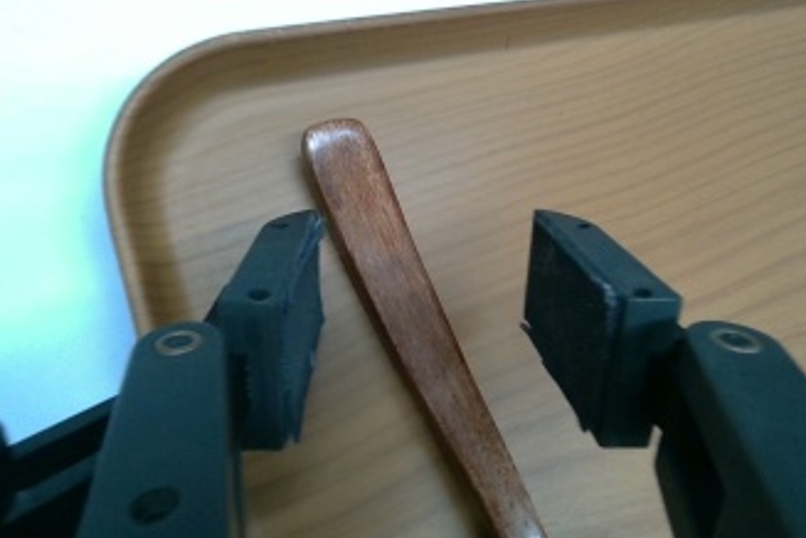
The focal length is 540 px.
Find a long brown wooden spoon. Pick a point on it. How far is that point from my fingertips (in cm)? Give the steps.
Where the fingertips would meet: pixel (437, 264), depth ≈ 11.2 cm
Long brown wooden spoon: pixel (375, 245), depth ≈ 11.3 cm
Forward = object depth − fingertip depth = 11.3 − 11.2 = 0.1 cm
Right of the fingertips ≈ -1.3 cm
Down from the fingertips ≈ -0.4 cm
Straight-line distance = √(forward² + right² + down²) = √(0.1² + (-1.3)² + (-0.4)²) = 1.4 cm
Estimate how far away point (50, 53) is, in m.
0.112
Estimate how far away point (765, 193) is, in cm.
16.1
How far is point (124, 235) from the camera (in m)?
0.094
